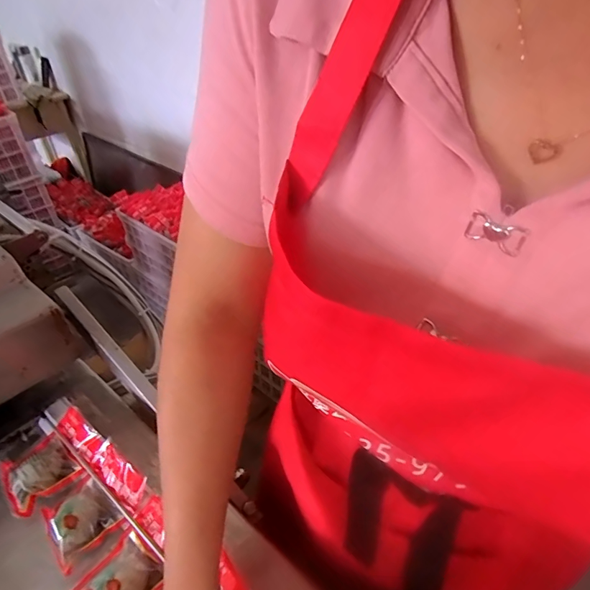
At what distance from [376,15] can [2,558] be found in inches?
23.49

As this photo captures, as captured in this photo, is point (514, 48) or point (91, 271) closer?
point (514, 48)

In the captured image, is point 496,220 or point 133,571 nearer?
point 496,220

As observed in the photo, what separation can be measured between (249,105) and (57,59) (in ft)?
8.963

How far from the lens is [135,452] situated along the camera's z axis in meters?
0.516

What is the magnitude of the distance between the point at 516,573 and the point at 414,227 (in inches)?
13.50

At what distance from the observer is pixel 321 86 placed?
0.609ft

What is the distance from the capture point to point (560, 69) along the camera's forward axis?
0.150 metres

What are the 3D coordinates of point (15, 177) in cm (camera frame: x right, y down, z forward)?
(-125.8, -52.4, 181.3)

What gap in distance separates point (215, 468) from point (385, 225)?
231mm

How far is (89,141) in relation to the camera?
2.290 metres

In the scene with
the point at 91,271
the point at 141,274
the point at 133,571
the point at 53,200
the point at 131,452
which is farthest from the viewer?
the point at 53,200

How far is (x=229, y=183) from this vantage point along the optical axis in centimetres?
24.6

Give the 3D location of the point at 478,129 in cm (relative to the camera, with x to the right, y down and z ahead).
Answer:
(7.7, -6.9, 17.3)

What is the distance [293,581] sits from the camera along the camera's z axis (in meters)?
0.526

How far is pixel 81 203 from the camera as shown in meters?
2.177

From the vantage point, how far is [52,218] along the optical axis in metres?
2.097

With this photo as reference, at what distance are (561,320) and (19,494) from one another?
555 millimetres

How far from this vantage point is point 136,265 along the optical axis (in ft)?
5.847

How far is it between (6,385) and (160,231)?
1035 millimetres

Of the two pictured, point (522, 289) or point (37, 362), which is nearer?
point (522, 289)

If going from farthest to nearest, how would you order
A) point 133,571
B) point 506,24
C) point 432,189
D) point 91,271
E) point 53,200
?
1. point 53,200
2. point 91,271
3. point 133,571
4. point 432,189
5. point 506,24

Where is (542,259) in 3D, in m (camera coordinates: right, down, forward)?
(0.098, -0.014, 0.160)
